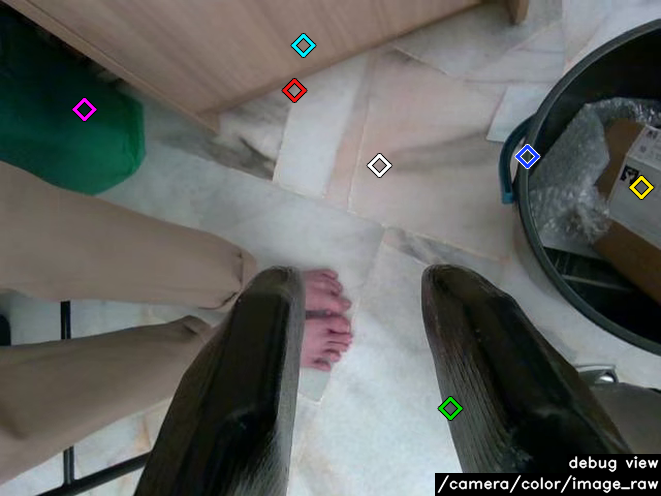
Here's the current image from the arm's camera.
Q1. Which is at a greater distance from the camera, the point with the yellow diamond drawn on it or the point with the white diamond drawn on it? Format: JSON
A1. {"answer": "point with the white diamond drawn on it"}

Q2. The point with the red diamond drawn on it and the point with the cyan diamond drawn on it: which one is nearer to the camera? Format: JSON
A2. {"answer": "point with the cyan diamond drawn on it"}

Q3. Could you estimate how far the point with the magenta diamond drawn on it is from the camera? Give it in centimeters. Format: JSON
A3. {"answer_cm": 77.1}

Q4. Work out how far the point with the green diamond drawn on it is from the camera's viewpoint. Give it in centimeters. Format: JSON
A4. {"answer_cm": 8.7}

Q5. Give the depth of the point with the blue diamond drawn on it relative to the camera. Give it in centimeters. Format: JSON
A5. {"answer_cm": 37.6}

